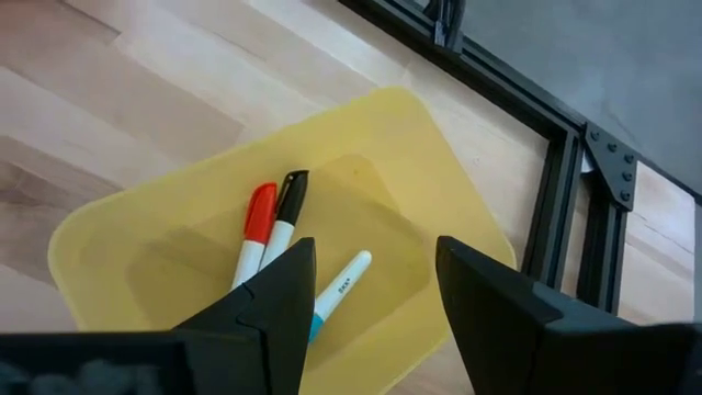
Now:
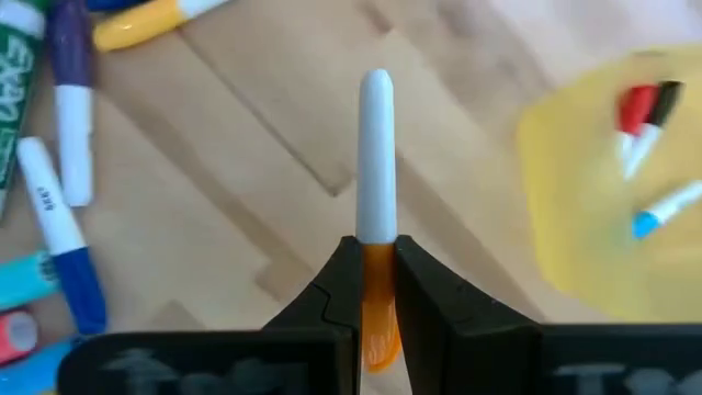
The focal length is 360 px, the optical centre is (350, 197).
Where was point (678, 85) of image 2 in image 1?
[304, 173]
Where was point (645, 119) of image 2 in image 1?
[274, 218]
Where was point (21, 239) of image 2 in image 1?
out of view
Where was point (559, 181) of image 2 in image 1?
hidden
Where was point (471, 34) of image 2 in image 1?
[42, 202]
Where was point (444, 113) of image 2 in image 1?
[17, 297]
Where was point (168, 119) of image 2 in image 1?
out of view
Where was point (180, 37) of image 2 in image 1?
out of view
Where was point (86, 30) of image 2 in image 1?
out of view
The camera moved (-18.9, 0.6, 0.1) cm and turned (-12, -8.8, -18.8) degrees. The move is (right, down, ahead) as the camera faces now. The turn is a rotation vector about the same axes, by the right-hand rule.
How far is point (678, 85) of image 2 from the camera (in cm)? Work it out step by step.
In image 1: (304, 173)
Lens distortion: small
Corrected for the turn = (304, 173) rotated by (12, 8.8, 18.8) degrees = (381, 92)
Parallax in x = 381 - 678 = -297 px
Pixels from centre = 381 - 350 = 31 px
Depth = (focal length × move right - pixels from centre × move ahead) / parallax = (360 × (-18.9) - 31 × 0.1) / (-297) = (-6804 - 3.1) / (-297) = -6807.1 / (-297) = 22.9 cm
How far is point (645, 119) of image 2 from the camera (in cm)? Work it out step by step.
In image 1: (274, 218)
Lens distortion: small
Corrected for the turn = (274, 218) rotated by (12, 8.8, 18.8) degrees = (338, 127)
Parallax in x = 338 - 645 = -307 px
Pixels from centre = 338 - 350 = -12 px
Depth = (focal length × move right - pixels from centre × move ahead) / parallax = (360 × (-18.9) - (-12) × 0.1) / (-307) = (-6804 - (-1.2)) / (-307) = -6802.8 / (-307) = 22.2 cm
